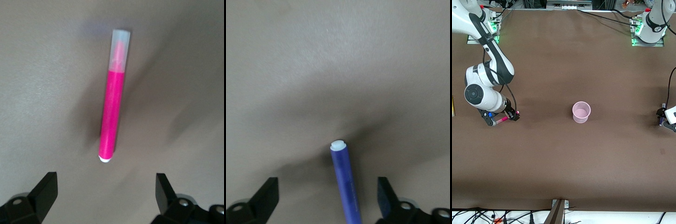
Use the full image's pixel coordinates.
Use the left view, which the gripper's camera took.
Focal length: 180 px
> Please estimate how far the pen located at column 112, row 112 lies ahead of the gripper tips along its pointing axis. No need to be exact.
~0.02 meters
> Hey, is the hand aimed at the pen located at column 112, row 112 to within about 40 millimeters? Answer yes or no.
No
